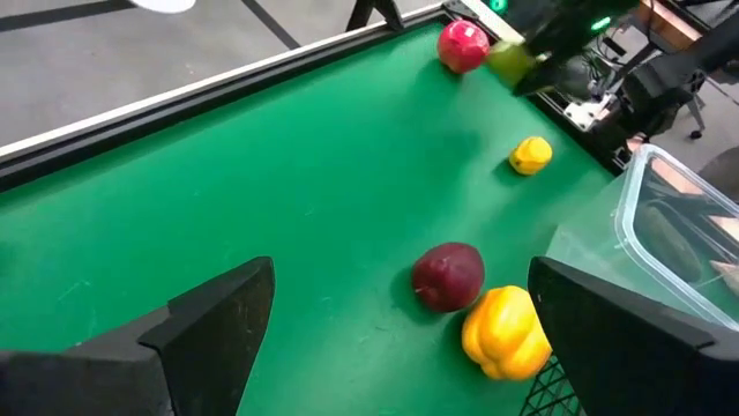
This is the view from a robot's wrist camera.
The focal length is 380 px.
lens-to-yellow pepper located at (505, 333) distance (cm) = 33
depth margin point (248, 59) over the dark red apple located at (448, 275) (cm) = 132
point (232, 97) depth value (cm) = 43
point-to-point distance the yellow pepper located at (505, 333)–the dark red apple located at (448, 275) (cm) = 7
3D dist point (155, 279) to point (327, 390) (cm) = 17
